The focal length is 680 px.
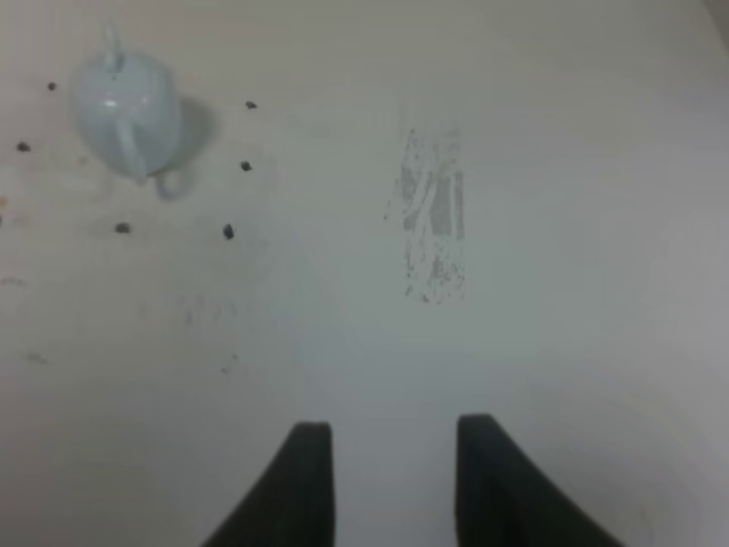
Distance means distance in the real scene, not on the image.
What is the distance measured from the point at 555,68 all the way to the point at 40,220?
0.426 m

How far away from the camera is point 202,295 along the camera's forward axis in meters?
0.438

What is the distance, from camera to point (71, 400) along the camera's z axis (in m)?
0.392

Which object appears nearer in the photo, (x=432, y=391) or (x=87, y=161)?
(x=432, y=391)

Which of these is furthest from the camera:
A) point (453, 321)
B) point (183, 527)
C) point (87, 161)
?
point (87, 161)

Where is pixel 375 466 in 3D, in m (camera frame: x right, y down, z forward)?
(0.007, 0.102, 0.373)

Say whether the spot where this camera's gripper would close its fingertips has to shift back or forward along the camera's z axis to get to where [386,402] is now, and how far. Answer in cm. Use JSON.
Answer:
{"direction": "forward", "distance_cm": 27.6}

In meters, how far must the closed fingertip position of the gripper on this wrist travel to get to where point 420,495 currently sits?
0.260

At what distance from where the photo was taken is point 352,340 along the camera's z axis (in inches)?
16.58

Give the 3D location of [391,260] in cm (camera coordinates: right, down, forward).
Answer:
(1.9, -1.2, 45.9)

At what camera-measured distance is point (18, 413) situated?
0.387 m

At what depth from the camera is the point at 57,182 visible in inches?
19.39

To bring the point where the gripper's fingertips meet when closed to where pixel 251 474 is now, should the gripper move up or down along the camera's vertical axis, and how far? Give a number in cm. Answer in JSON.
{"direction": "down", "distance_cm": 7.4}

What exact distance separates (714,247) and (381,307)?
23.5 cm

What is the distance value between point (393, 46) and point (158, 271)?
301 millimetres

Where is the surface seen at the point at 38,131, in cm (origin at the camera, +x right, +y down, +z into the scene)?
(-24.5, -11.1, 52.4)

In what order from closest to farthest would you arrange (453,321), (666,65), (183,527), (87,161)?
(183,527) → (453,321) → (87,161) → (666,65)

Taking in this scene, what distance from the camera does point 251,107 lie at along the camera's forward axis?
0.551 meters

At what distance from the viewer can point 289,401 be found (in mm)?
395

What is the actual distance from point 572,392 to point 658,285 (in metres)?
0.106

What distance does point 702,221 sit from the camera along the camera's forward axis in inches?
19.20

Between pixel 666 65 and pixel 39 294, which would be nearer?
pixel 39 294

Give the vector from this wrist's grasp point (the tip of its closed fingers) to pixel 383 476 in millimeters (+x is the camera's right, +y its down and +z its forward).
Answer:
(7, 76, 250)

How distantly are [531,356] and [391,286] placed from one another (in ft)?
0.321

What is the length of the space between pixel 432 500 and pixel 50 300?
0.863ft

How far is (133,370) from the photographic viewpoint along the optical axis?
40.5cm

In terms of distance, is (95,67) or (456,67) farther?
(456,67)
